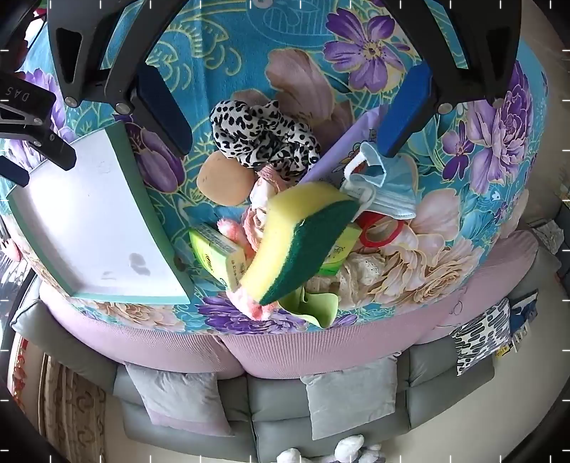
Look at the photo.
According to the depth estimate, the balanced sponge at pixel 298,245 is 5.1 inches from the camera.
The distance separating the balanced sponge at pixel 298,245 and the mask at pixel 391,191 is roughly 3.6 inches.
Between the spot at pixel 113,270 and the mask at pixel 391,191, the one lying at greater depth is the spot at pixel 113,270.
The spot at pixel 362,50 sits 5.1 inches from the camera.
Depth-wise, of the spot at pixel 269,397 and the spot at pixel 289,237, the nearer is the spot at pixel 289,237.
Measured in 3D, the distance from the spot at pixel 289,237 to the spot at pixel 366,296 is 10.7 inches.
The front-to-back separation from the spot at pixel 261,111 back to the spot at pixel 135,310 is 7.5 inches.
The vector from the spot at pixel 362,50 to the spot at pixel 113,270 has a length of 15.6 inches.
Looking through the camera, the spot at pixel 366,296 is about 13.0 inches away.
